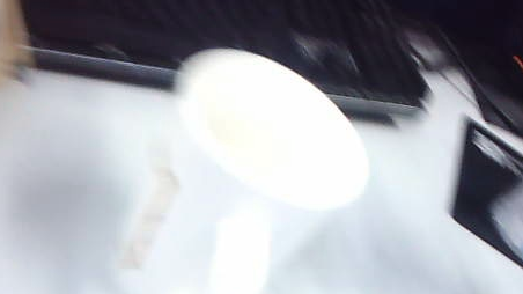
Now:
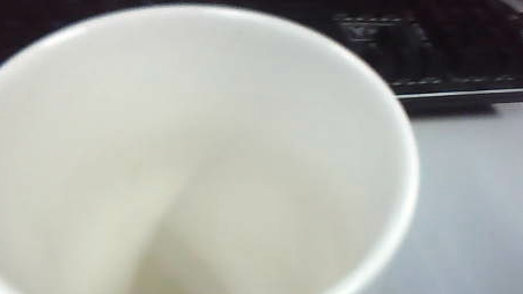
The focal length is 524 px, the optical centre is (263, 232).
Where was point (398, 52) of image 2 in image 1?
[333, 67]
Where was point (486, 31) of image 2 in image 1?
[393, 65]
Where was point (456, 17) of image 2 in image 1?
[375, 51]
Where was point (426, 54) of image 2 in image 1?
[351, 72]
